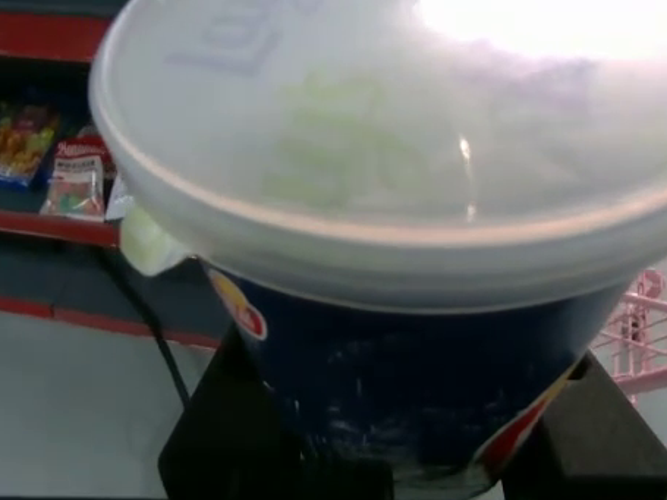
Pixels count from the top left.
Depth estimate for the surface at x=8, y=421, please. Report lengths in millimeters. About 1212 mm.
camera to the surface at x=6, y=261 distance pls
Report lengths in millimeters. About 1318 mm.
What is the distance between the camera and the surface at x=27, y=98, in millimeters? About 993 mm.
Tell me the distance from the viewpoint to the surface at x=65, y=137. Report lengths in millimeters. About 954 mm.
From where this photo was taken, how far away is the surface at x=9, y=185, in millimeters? About 915 mm.
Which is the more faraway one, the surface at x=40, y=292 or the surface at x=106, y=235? The surface at x=40, y=292.
